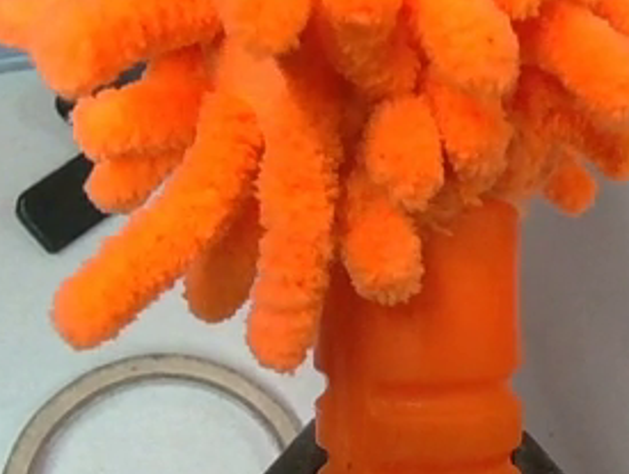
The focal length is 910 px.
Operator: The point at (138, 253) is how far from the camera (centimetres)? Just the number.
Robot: 9.0
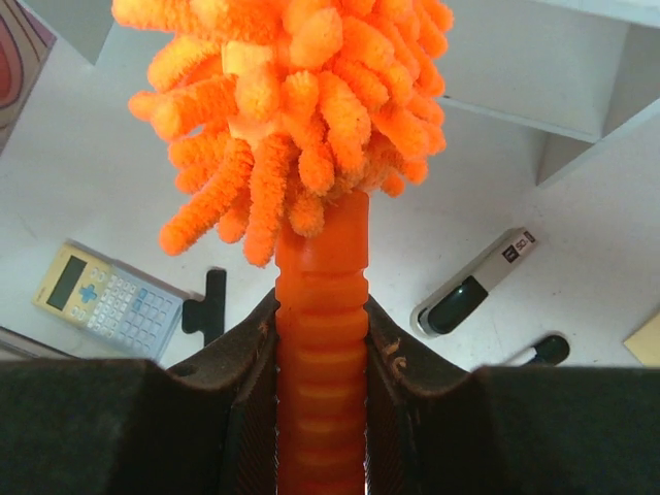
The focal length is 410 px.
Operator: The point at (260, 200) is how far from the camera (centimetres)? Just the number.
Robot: 8.4
